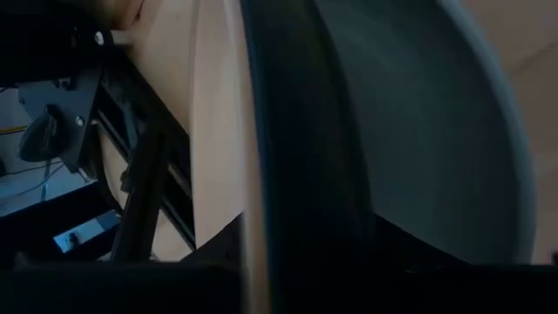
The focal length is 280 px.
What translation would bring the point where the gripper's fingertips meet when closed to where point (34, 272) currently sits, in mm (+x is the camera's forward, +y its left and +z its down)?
(-76, 40, -5)

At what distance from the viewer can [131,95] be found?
242mm

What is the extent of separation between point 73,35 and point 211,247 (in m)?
0.266

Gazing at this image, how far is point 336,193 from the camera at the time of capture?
6.2 centimetres

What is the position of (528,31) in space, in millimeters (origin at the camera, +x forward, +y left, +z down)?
(112, -99, -51)

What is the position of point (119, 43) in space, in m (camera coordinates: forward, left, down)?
(0.239, 0.138, -0.100)

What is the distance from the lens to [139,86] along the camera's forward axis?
24.2cm

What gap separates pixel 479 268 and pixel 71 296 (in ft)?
0.176

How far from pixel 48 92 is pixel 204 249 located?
331 mm

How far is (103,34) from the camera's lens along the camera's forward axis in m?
0.237

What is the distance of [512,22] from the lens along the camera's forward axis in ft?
0.371

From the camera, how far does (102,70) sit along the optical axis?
245 millimetres

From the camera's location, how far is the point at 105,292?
3.4 centimetres

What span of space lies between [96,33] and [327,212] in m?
0.273

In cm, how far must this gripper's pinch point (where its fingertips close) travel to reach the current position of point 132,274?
8.1

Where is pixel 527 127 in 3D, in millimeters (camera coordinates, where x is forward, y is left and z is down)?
(122, -108, -14)

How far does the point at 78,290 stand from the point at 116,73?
255 millimetres

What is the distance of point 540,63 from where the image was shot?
0.372ft

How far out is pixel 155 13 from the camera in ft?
0.679

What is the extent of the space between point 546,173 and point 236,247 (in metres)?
0.144
